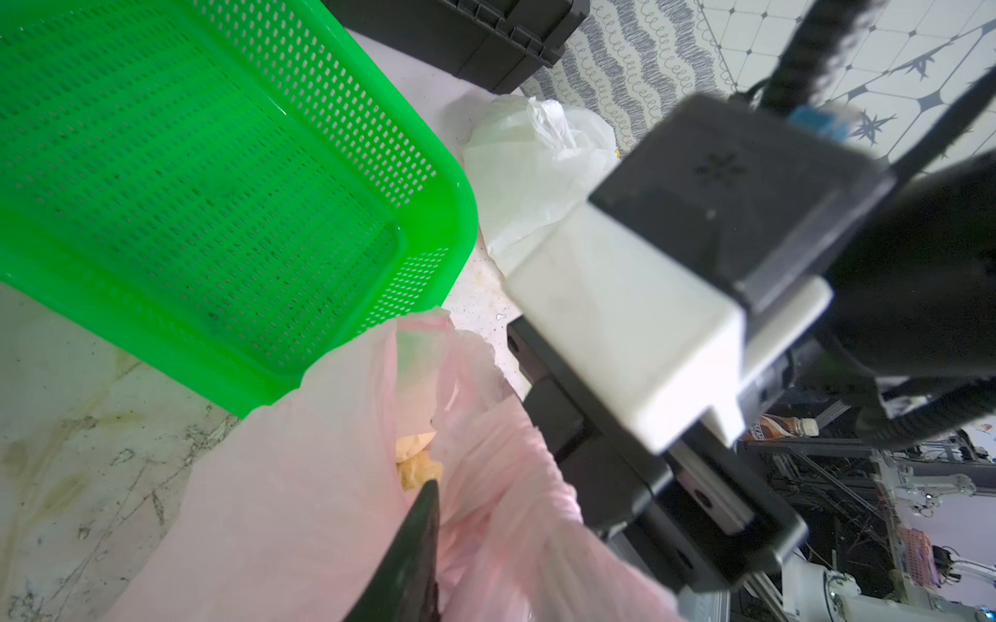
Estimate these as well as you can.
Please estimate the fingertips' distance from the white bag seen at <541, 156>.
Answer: 36.6 centimeters
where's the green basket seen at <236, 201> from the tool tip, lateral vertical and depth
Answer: Left by 21.8 centimeters, up by 2.5 centimeters, forward by 24.2 centimeters
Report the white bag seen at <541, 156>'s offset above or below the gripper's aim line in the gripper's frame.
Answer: Up by 4.7 centimeters
